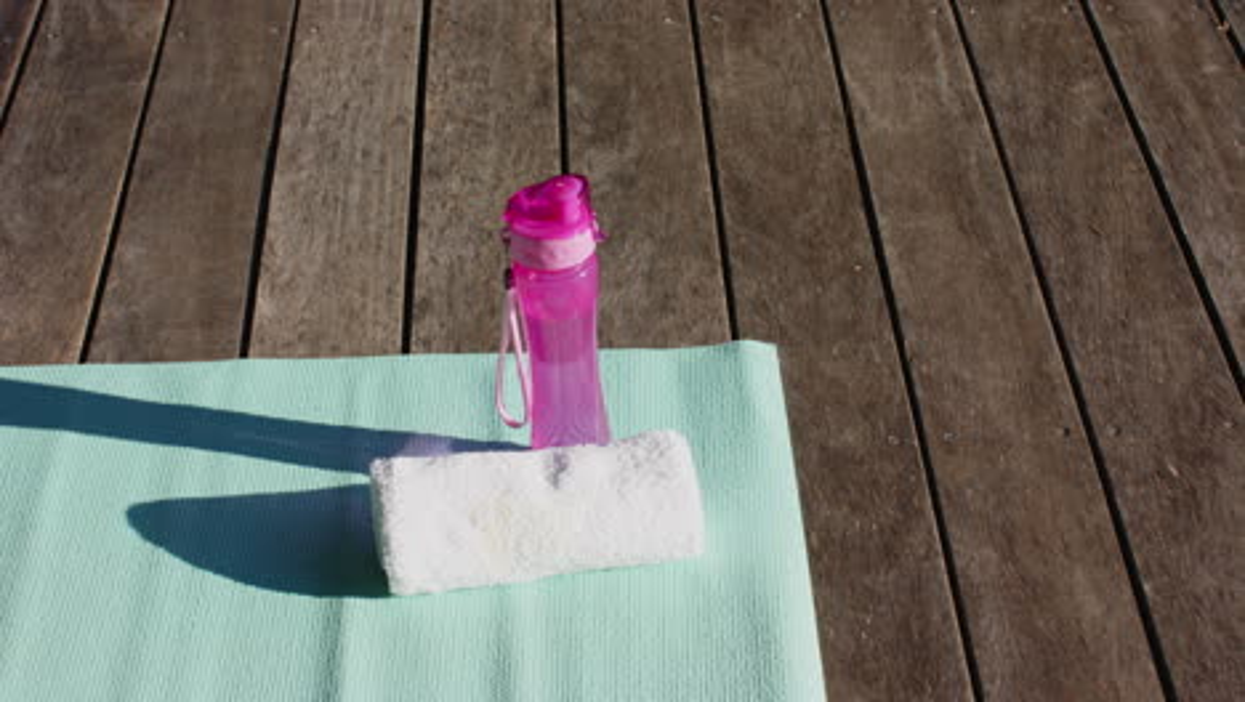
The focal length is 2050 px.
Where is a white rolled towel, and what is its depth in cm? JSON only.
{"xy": [536, 511], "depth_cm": 165.3}
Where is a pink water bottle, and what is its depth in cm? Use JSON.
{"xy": [554, 312], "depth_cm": 167.8}
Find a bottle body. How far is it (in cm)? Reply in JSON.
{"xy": [562, 354], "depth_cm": 173.0}
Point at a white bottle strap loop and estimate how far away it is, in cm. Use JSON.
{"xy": [520, 357], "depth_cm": 177.4}
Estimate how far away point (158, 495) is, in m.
1.777
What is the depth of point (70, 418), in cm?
185.5
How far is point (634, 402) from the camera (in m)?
1.889
